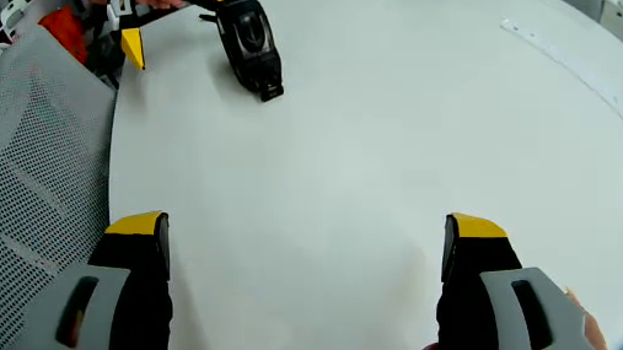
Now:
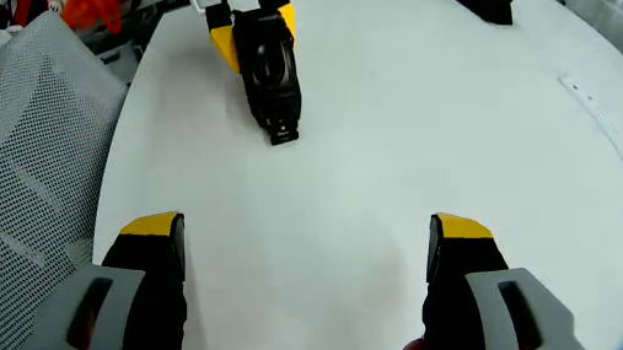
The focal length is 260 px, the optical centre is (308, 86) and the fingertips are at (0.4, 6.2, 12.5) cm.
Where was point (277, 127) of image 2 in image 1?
[264, 86]
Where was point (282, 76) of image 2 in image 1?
[263, 43]
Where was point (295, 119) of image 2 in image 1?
[279, 77]
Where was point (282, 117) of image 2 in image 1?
[267, 78]
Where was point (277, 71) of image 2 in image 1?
[259, 37]
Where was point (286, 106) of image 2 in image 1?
[269, 68]
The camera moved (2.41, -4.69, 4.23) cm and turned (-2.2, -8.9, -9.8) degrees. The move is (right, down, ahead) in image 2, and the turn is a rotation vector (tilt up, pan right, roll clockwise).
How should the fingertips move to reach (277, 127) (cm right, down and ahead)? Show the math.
Same point in image 1: (264, 86)
Lens distortion: small
Corrected for the turn = (264, 86) rotated by (2.2, 8.9, 9.8) degrees = (306, 72)
Disparity in y = 72 − 127 = -55 px
Pixels from centre = 72 − 86 = -14 px
Depth = (focal length × move down − pixels from centre × move ahead) / disparity = (260 × (-4.69) − (-14) × 4.23) / (-55) = (-1219.4 − (-59.22)) / (-55) = -1160.18 / (-55) = 21.1 cm
Right of the camera = (x − centre x) × depth / focal length = (277 − 308) × 21.1 / 260 = -2.5 cm
Down from the camera = (y − centre y) × depth / focal length = (127 − 86) × 21.1 / 260 = 3.3 cm
From the fingertips = (right, down, depth) − fingertips = (-2.5, 3.3, 21.1) − (0.4, 6.2, 12.5) = (-2.9, -2.9, 8.6) cm
Would the fingertips close on that exact spot? no
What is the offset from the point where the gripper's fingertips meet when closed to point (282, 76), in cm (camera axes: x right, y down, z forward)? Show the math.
Same point in image 1: (263, 43)
Lens distortion: small
Corrected for the turn = (263, 43) rotated by (2.2, 8.9, 9.8) degrees = (312, 30)
Disparity in y = 30 − 76 = -46 px
Pixels from centre = 30 − 86 = -56 px
Depth = (focal length × move down − pixels from centre × move ahead) / disparity = (260 × (-4.69) − (-56) × 4.23) / (-46) = (-1219.4 − (-236.88)) / (-46) = -982.52 / (-46) = 21.4 cm
Right of the camera = (x − centre x) × depth / focal length = (282 − 308) × 21.4 / 260 = -2.1 cm
Down from the camera = (y − centre y) × depth / focal length = (76 − 86) × 21.4 / 260 = -0.8 cm
From the fingertips = (right, down, depth) − fingertips = (-2.1, -0.8, 21.4) − (0.4, 6.2, 12.5) = (-2.5, -7.0, 8.9) cm
Would the fingertips close on that exact spot? no
